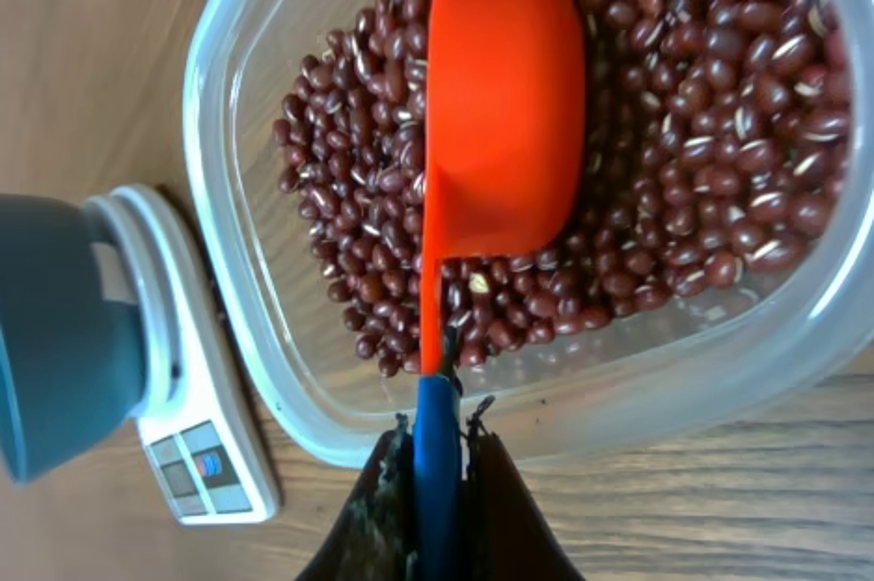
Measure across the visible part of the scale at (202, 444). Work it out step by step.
Physical span ≈ 21.2 cm
Edges: (118, 189), (228, 523)
Span in pixels = sqrt((228 - 118)^2 + (523 - 189)^2) = 352 px
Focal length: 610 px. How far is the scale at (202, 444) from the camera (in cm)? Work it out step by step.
Distance = focal length * physical span / span in pixels = 610 * 21.2 / 352 = 36.7 cm
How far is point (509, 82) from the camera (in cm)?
10.9
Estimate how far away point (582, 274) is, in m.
0.135
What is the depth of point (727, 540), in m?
0.153
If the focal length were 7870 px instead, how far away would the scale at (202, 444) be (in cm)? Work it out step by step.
Distance = focal length * physical span / span in pixels = 7870 * 21.2 / 352 = 474.0 cm
